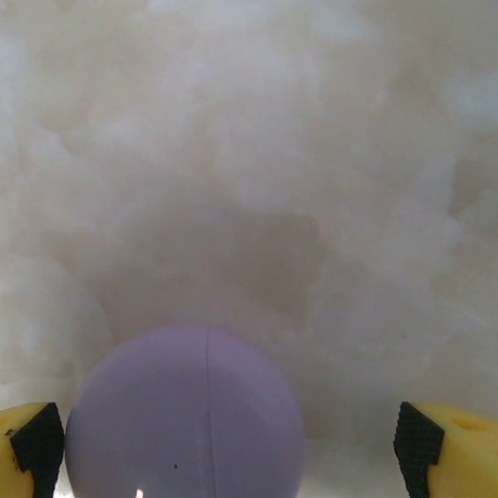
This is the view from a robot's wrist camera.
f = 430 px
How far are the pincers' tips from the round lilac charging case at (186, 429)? 1.5 cm.
